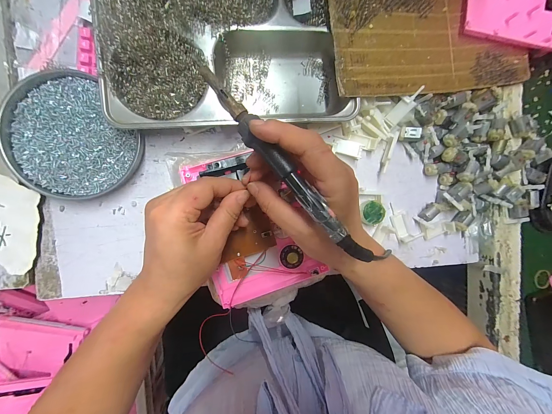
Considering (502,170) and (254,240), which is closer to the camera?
(254,240)

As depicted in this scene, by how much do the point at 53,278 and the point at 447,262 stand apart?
1.730 ft

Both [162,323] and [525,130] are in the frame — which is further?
[525,130]

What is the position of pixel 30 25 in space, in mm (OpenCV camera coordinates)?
(-273, -202, 261)

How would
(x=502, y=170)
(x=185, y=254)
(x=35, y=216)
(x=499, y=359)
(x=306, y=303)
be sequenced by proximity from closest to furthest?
(x=185, y=254) < (x=499, y=359) < (x=35, y=216) < (x=502, y=170) < (x=306, y=303)

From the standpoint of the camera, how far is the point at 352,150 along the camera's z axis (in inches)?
12.34

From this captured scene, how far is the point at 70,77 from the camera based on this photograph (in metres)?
0.257

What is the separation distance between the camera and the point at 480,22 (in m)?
0.304

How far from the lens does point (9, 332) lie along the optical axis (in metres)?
0.479

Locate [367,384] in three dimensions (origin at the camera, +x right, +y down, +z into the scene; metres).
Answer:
(0.087, 0.170, 0.225)

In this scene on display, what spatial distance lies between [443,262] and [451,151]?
0.161m

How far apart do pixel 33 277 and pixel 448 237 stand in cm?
55.3

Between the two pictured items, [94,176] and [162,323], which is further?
[94,176]

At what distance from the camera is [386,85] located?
0.285 meters

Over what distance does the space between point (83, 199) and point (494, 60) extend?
21.92 inches

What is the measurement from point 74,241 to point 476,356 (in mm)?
462

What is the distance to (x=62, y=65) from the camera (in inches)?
10.57

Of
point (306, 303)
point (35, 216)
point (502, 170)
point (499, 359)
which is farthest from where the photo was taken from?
point (306, 303)

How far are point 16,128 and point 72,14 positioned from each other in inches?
5.67

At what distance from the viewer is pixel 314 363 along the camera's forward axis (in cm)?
24.3

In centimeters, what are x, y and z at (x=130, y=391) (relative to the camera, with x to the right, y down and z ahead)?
(-14.4, 18.3, 23.3)

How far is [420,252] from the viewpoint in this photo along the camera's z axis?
0.348m

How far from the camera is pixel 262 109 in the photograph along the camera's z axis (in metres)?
0.300
